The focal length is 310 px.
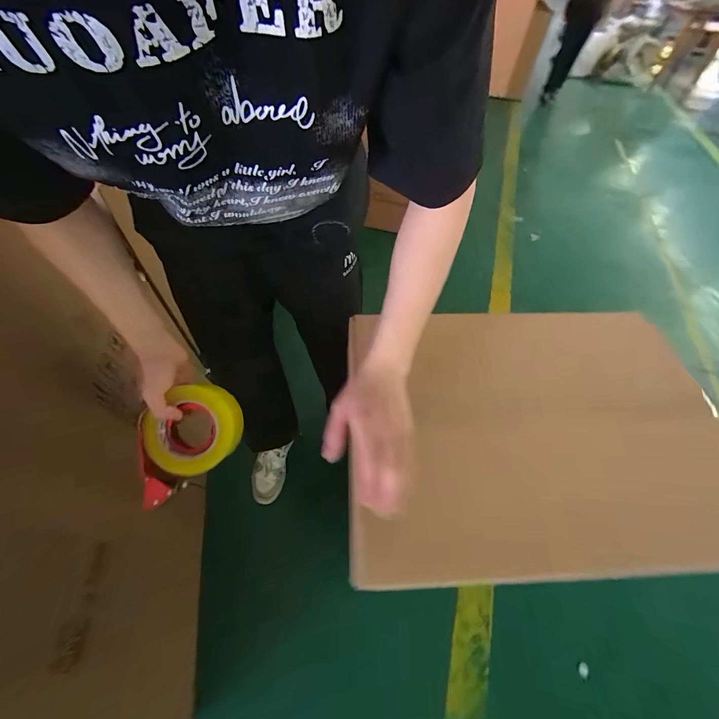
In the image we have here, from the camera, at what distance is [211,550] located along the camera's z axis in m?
0.973

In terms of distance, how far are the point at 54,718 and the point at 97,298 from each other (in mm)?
695

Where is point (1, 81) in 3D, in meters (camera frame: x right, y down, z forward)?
(-0.236, -0.183, 0.204)

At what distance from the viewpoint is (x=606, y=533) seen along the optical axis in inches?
18.90

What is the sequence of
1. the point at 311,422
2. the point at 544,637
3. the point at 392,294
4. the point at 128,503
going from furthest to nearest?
the point at 311,422, the point at 544,637, the point at 128,503, the point at 392,294

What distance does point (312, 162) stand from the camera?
29.8cm

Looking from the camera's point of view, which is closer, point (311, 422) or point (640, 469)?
point (640, 469)

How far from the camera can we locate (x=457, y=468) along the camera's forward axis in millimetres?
648

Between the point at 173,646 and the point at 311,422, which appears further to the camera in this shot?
the point at 311,422

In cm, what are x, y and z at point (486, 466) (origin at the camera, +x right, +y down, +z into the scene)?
(25.6, 21.7, 62.7)

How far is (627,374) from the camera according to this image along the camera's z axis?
485 millimetres

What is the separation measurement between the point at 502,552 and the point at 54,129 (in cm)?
79.2

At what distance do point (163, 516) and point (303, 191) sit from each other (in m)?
0.901

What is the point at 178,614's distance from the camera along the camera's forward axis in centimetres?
79.8

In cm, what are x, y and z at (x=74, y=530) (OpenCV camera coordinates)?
(-51.0, 30.6, 55.5)

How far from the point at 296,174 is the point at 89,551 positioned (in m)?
0.767

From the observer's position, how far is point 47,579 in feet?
1.629

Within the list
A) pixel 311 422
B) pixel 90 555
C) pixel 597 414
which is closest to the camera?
pixel 597 414

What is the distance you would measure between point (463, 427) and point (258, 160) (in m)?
0.588

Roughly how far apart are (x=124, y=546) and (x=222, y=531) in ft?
1.245

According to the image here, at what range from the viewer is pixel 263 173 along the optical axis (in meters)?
0.305

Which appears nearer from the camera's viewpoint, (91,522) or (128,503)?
(91,522)

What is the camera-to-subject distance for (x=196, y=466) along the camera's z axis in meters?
0.415
